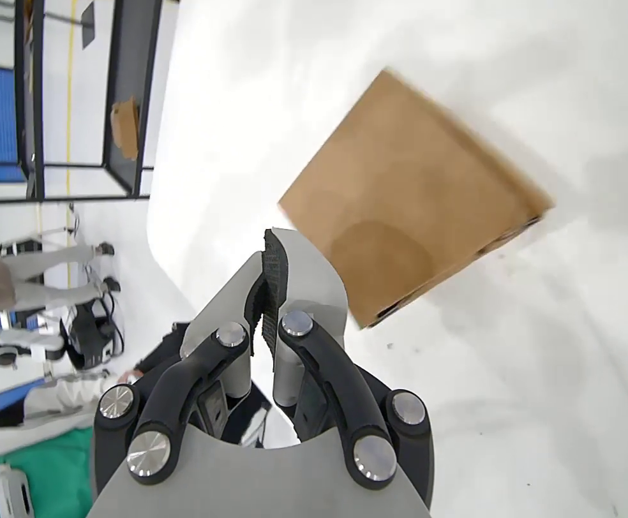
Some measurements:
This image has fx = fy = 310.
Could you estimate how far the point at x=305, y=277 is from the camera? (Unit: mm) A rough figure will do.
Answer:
101 mm
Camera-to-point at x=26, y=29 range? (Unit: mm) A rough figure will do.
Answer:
709 mm
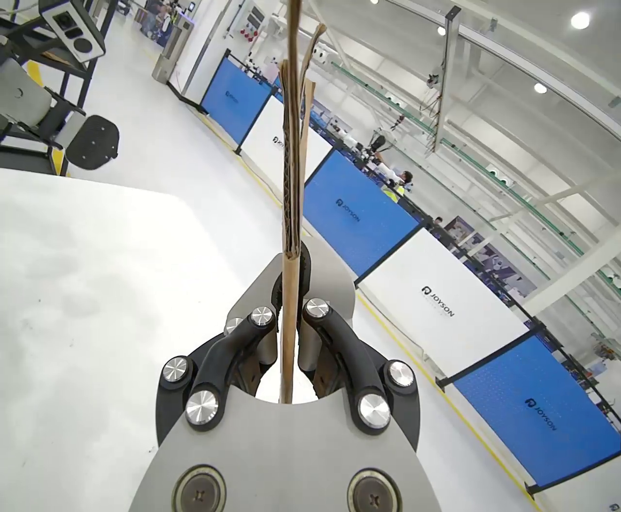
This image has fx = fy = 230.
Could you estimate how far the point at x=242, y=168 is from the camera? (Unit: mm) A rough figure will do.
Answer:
3279 mm
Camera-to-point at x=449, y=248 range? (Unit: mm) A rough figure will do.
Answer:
2359 mm
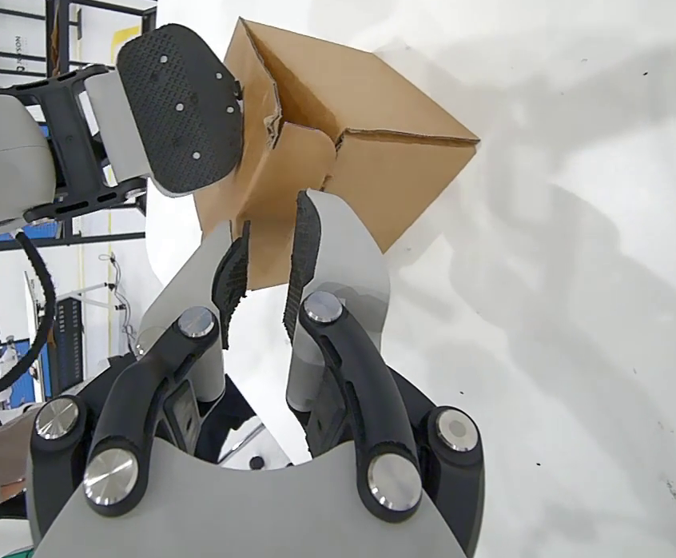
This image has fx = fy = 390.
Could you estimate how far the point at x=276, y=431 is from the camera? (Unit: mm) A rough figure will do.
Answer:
323 mm
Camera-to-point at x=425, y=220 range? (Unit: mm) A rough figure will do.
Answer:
187 mm
